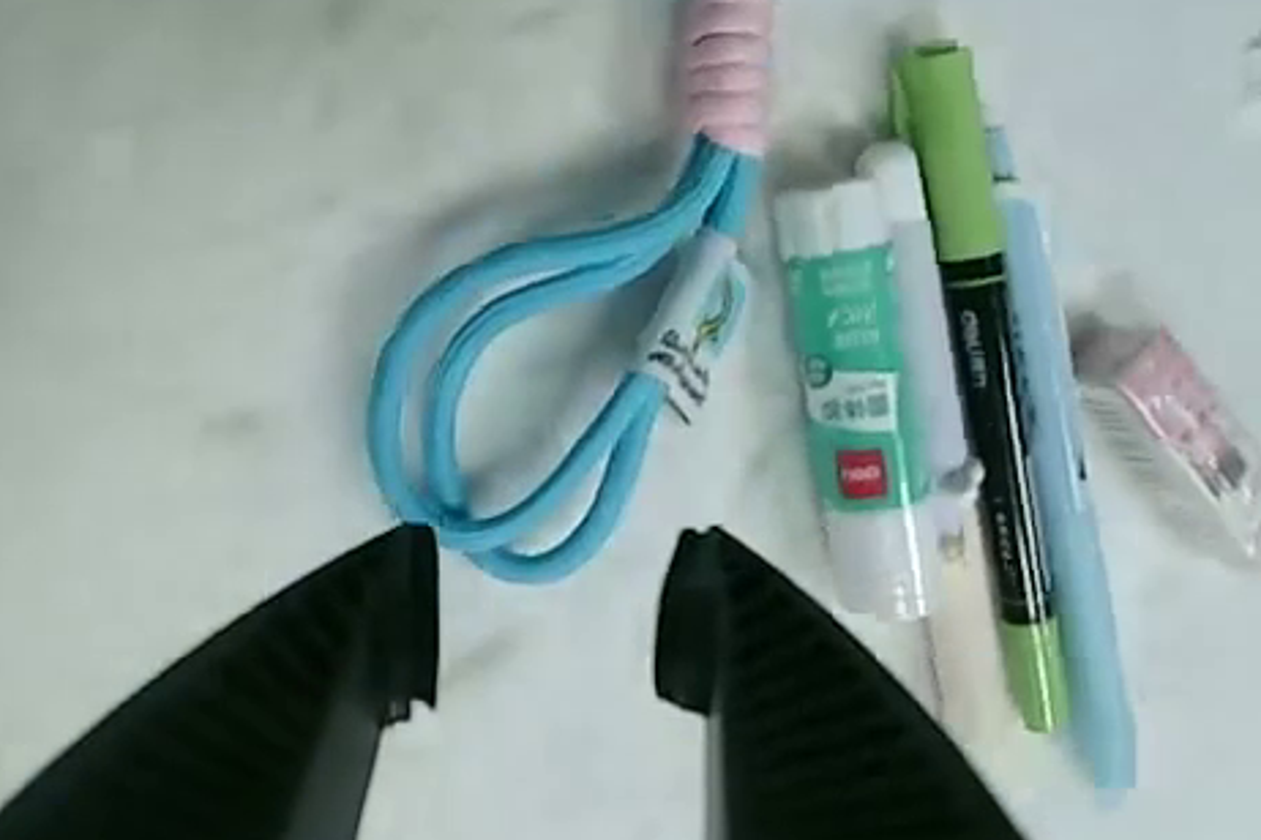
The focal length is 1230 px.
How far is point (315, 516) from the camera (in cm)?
21.4
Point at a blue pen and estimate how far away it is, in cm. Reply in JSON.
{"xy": [1057, 478], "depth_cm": 24.7}
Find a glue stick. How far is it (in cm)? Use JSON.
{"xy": [852, 399], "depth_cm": 22.5}
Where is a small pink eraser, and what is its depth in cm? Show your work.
Location: (1180, 437)
Edges: (1141, 482), (1230, 410)
Apparent span = sqrt((1230 - 1141)^2 + (482 - 410)^2) = 114 px
Physical span: about 2.4 cm
Distance = focal length * physical span / apparent span = 1230 * 2.4 / 114 = 25.9 cm
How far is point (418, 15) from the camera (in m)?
0.213
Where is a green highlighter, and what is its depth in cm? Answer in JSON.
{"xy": [978, 342], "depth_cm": 23.9}
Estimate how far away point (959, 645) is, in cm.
25.0
